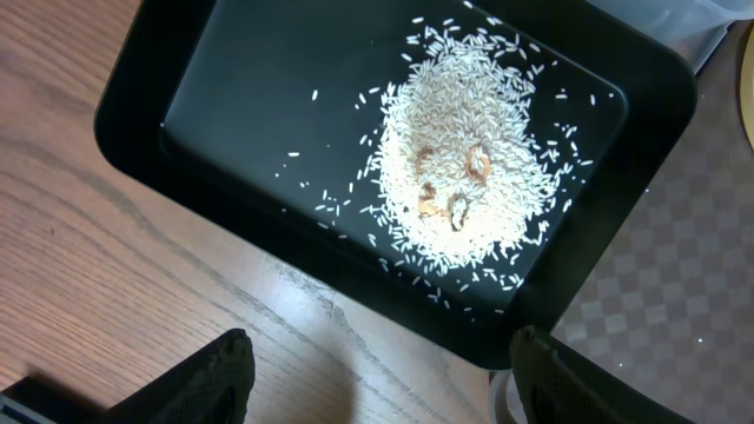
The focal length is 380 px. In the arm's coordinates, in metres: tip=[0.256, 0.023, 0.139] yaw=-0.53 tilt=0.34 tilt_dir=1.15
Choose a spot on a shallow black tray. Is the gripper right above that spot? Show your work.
Shallow black tray: at (207, 112)
Where the gripper would land: (386, 238)
Gap right in the image: about -0.114 m
Gap up in the image: about 0.077 m
Image right, in the arm's axes = (cos(yaw), sin(yaw)) = (cos(-0.53), sin(-0.53)) = (0.863, -0.506)
Image up, in the arm's axes = (-sin(yaw), cos(yaw)) = (0.506, 0.863)
Move = gap right * image right + gap up * image up = -0.114 * (0.863, -0.506) + 0.077 * (0.506, 0.863) = (-0.059, 0.124) m
Target = tip + move = (0.256, 0.023) + (-0.059, 0.124) = (0.197, 0.147) m
Length of the move = sqrt((-0.059)^2 + 0.124^2) = 0.137 m
Lined up (within 0.02 m)? 0.137 >= 0.02, so no
